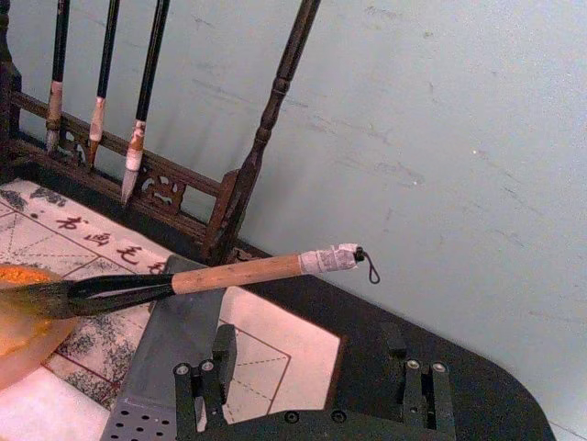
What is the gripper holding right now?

Nothing, it looks empty

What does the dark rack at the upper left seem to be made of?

Dark wood

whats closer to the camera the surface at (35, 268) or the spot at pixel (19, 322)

spot at pixel (19, 322)

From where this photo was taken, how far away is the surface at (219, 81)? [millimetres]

403

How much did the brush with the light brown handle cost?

Can't tell from the photo

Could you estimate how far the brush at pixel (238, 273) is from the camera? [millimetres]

213

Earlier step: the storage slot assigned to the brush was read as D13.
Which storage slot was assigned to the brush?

The brush was assigned to storage slot D13.

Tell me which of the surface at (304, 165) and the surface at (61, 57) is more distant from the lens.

surface at (304, 165)

